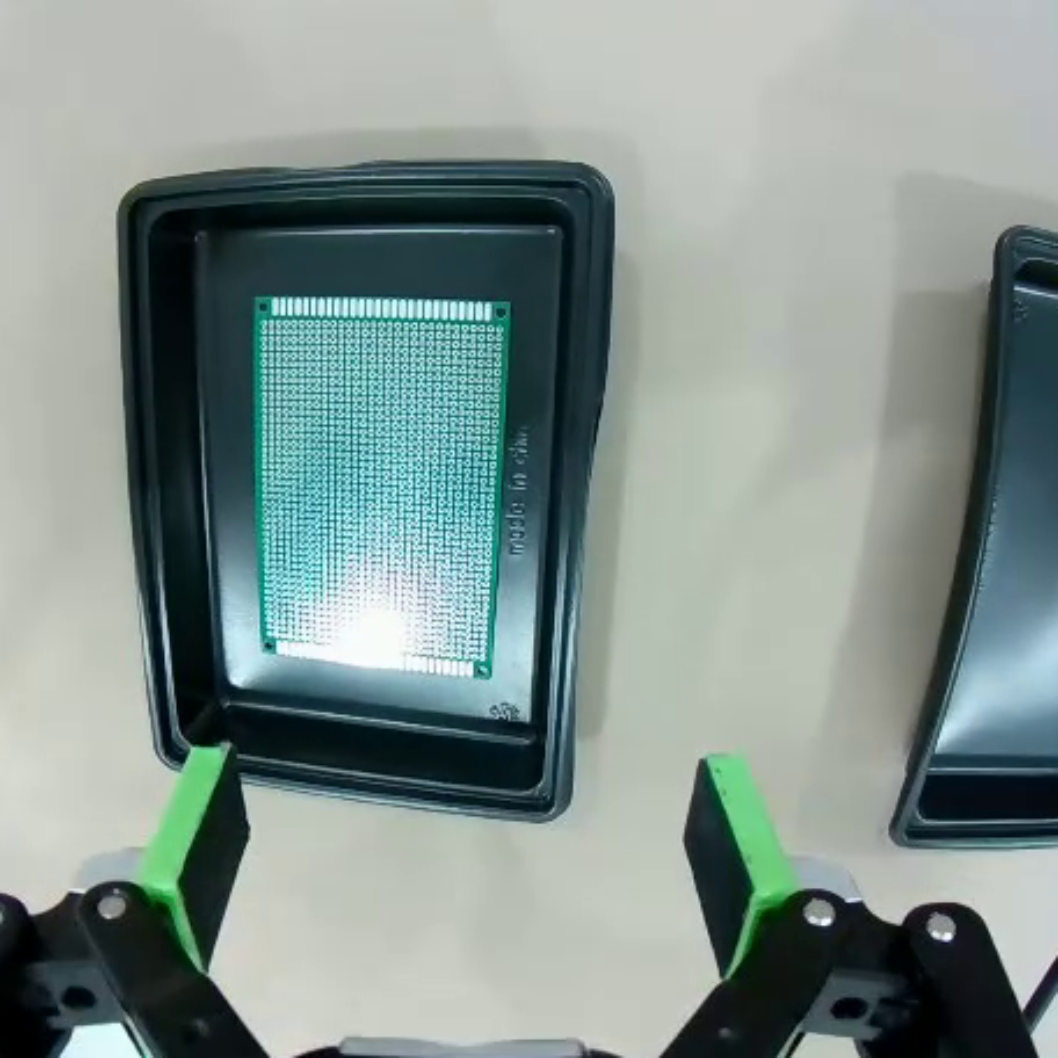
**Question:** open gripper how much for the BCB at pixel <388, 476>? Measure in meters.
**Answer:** 0.079 m

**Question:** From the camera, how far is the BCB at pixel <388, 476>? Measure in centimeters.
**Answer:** 25.5 cm

